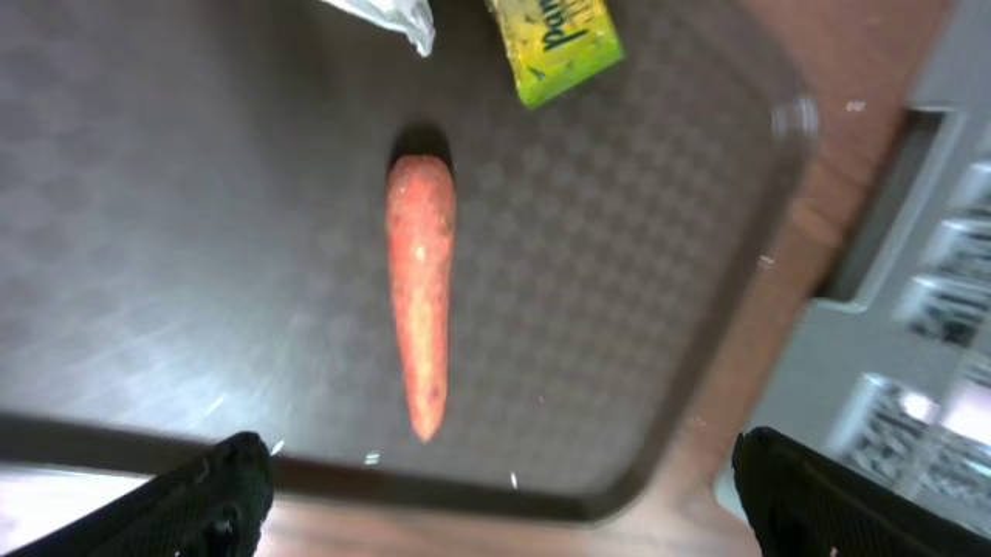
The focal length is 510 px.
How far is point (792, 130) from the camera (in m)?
0.310
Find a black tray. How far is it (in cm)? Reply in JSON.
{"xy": [205, 116], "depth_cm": 18.1}
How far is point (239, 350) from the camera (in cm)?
20.8
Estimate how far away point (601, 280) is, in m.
0.280
